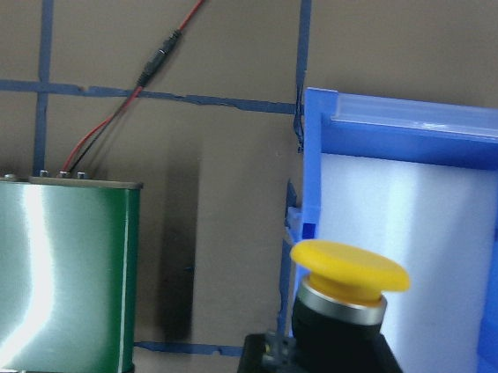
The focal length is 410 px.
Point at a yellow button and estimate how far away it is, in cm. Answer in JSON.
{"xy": [351, 274], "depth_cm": 13.8}
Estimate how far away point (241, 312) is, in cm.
39.9
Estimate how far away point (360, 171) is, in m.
0.366
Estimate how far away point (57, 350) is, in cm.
32.3
